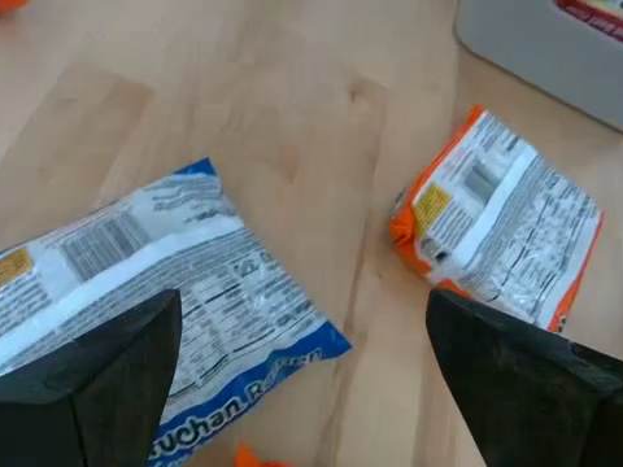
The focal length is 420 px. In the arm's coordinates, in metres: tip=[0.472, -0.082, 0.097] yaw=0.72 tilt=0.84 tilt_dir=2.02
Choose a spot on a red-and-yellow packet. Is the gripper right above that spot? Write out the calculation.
Red-and-yellow packet: at (493, 226)
Going straight down, the gripper lands at: (256, 348)
Error right in the picture ≈ 0.132 m
Error up in the picture ≈ 0.072 m
Picture right, in the arm's axes = (cos(yaw), sin(yaw)) = (cos(0.72), sin(0.72)) = (0.752, 0.659)
Picture up, in the arm's axes = (-sin(yaw), cos(yaw)) = (-0.659, 0.752)
Move = error right · picture right + error up · picture up = 0.132 · (0.752, 0.659) + 0.072 · (-0.659, 0.752) = (0.052, 0.141) m
New position = tip + move = (0.472, -0.082) + (0.052, 0.141) = (0.524, 0.059) m
Length of the move = √(0.052² + 0.141²) = 0.150 m
Lined up (within 0.02 m)? 0.150 ≥ 0.02, so no
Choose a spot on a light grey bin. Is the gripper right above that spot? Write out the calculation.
Light grey bin: at (519, 33)
Going straight down, the gripper lands at: (256, 348)
Error right in the picture ≈ 0.191 m
Error up in the picture ≈ 0.230 m
Picture right, in the arm's axes = (cos(yaw), sin(yaw)) = (cos(0.72), sin(0.72)) = (0.752, 0.659)
Picture up, in the arm's axes = (-sin(yaw), cos(yaw)) = (-0.659, 0.752)
Move = error right · picture right + error up · picture up = 0.191 · (0.752, 0.659) + 0.230 · (-0.659, 0.752) = (-0.008, 0.299) m
New position = tip + move = (0.472, -0.082) + (-0.008, 0.299) = (0.464, 0.217) m
Length of the move = √((-0.008)² + 0.299²) = 0.299 m
Lined up (within 0.02 m)? 0.299 ≥ 0.02, so no
